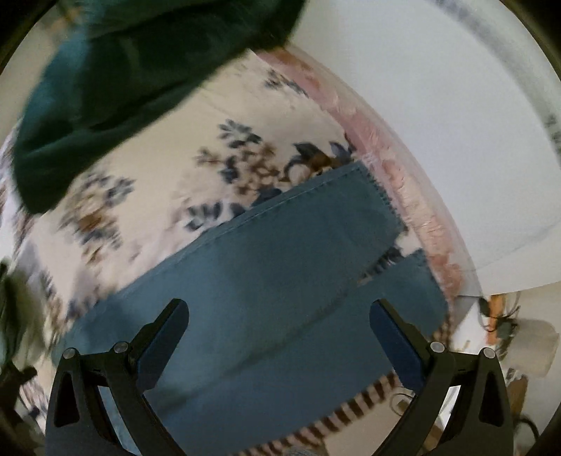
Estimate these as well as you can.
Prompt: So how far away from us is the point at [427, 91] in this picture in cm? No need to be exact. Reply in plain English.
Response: That's 22 centimetres.

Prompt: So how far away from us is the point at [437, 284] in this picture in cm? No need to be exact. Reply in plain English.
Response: That's 25 centimetres.

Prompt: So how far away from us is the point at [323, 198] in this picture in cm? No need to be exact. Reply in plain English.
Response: That's 27 centimetres.

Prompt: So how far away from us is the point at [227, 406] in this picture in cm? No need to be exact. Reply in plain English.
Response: That's 18 centimetres.

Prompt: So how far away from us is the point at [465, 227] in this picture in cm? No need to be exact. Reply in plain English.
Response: That's 28 centimetres.

